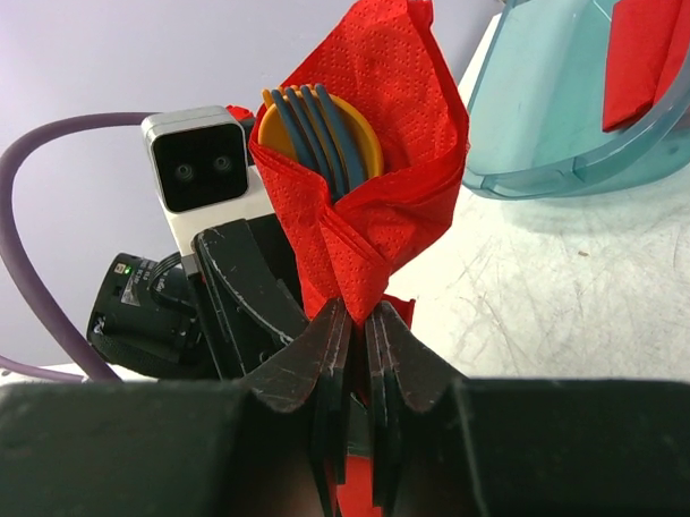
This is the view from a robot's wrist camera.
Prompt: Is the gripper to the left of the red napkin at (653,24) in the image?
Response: Yes

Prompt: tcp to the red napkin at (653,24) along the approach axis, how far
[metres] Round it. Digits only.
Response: 0.34

